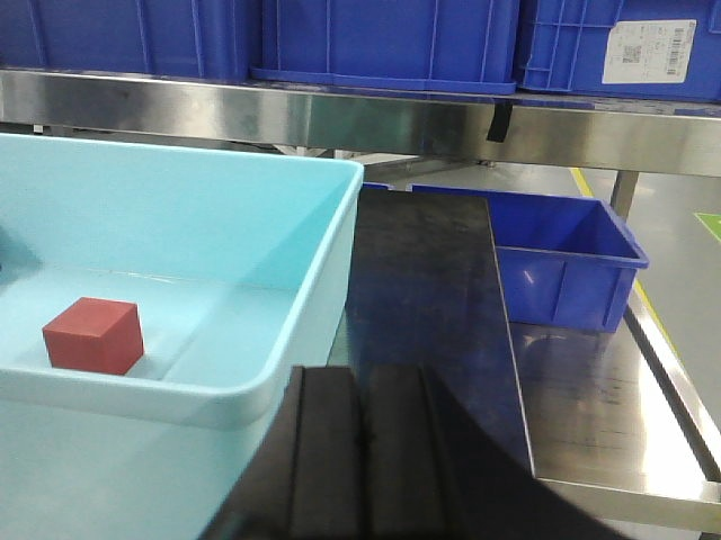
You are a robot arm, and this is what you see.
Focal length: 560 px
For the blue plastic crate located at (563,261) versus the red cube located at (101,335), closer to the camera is the red cube.
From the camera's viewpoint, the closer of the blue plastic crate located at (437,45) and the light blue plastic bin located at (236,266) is the light blue plastic bin.
